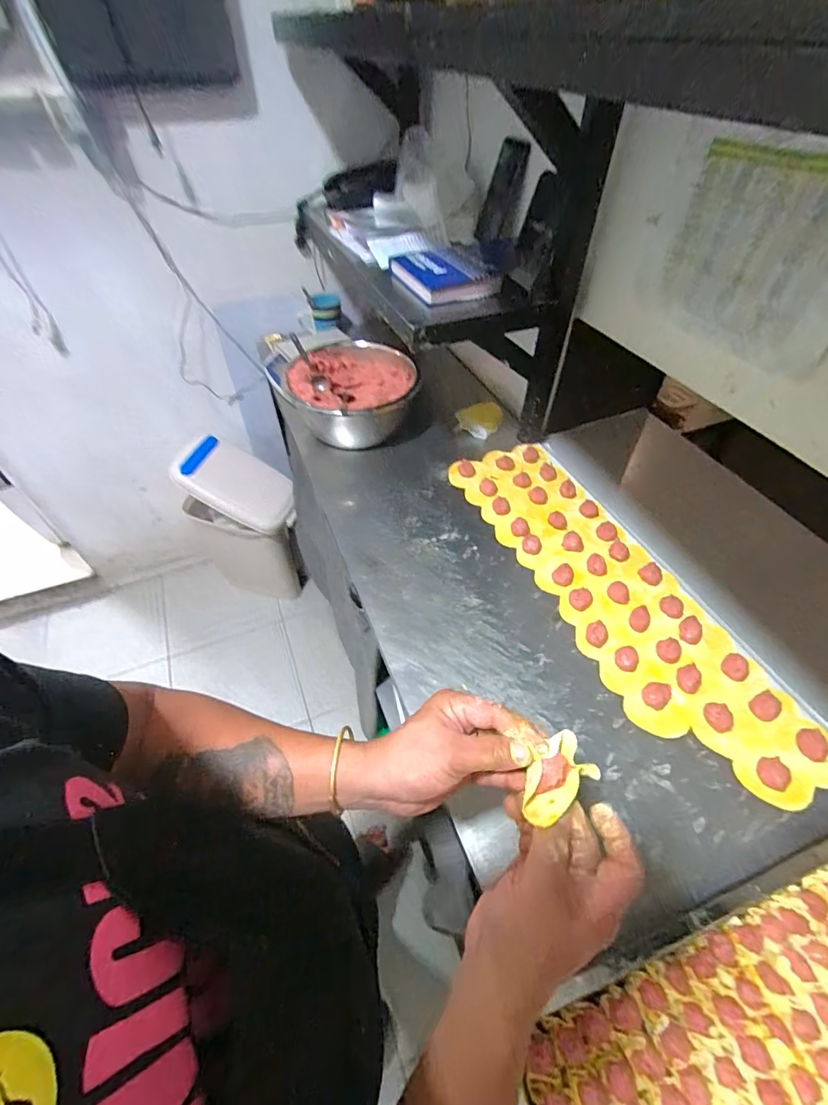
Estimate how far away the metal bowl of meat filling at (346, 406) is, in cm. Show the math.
Edge pixels: (282, 382), (419, 382)
Real size ≈ 30.6 cm
Size in the image = 419 − 282 = 137 px
Focal length ≈ 440 px
Distance = focal length × real size ÷ size in the image = 440 × 30.6 ÷ 137 = 98.3 cm
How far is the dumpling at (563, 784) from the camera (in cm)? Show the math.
Edge pixels: (592, 764), (531, 826)
Real size ≈ 6.7 cm
Size in the image = √((592 − 531)² + (826 − 764)²) = 87 px
Distance = focal length × real size ÷ size in the image = 440 × 6.7 ÷ 87 = 33.9 cm
